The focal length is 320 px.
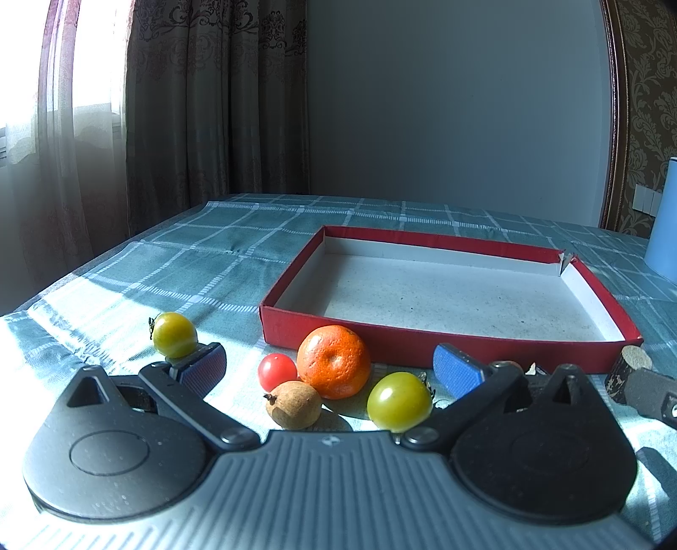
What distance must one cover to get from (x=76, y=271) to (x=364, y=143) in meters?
1.159

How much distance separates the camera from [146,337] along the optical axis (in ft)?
0.736

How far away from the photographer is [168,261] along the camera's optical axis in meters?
0.364

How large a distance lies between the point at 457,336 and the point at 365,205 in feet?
1.549

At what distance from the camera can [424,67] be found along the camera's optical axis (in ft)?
3.316

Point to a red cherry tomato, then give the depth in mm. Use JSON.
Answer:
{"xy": [277, 371], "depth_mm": 180}

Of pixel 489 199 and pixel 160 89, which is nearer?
pixel 160 89

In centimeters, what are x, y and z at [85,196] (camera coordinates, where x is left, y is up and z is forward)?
(62.6, 18.5, 60.2)

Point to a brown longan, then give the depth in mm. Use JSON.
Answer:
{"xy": [293, 404], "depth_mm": 153}

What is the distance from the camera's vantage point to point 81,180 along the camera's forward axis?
0.583 metres

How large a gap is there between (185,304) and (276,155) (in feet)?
3.423

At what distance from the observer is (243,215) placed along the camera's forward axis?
55.2 centimetres

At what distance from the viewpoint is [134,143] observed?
66.0cm

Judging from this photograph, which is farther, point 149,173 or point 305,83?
point 305,83

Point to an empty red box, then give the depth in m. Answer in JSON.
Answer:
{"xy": [423, 343], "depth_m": 0.194}

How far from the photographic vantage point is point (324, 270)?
34.2cm

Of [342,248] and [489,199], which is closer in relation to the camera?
[342,248]

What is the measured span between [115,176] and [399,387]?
847 mm

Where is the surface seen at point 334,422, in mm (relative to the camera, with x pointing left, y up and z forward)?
(-2, -89, 168)

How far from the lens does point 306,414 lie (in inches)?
6.07
